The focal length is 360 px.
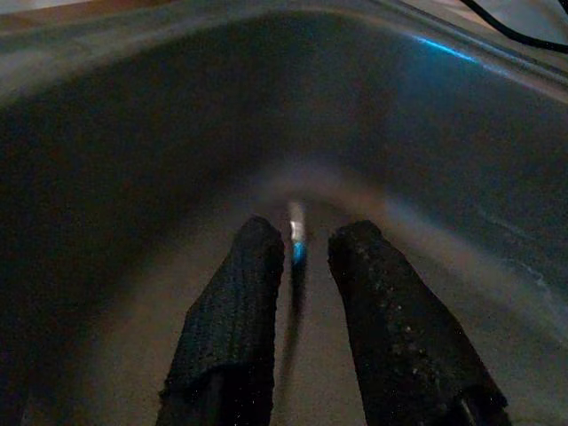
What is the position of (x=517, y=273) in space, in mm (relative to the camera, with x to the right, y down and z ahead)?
(204, 58, 312)

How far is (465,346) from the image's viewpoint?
5.9 centimetres

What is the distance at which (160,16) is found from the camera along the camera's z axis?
188 millimetres

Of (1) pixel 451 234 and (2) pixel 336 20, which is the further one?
(1) pixel 451 234

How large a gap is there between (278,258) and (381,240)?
0.081 feet

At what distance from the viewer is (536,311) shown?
1.024 feet

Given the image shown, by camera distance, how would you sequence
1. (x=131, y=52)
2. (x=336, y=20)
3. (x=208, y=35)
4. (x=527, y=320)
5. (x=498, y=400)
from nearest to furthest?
(x=498, y=400)
(x=131, y=52)
(x=208, y=35)
(x=336, y=20)
(x=527, y=320)

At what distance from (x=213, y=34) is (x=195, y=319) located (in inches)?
7.17

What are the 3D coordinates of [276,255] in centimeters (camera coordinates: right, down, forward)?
(-0.2, 1.1, 8.6)

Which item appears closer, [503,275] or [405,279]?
[405,279]

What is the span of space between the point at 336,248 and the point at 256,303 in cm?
3.4

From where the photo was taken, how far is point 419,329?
0.199ft

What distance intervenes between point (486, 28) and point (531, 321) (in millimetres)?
254

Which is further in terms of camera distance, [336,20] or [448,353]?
[336,20]

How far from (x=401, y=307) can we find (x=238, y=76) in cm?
20.2

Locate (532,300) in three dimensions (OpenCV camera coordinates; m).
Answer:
(0.217, 0.081, 0.311)

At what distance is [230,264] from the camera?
0.076 metres

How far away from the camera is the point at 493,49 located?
0.263m

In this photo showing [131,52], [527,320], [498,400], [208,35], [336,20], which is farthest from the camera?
[527,320]

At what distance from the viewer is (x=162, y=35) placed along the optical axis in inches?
7.02

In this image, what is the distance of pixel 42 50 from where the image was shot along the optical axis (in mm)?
147

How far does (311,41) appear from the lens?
254mm

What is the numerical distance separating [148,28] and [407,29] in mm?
180
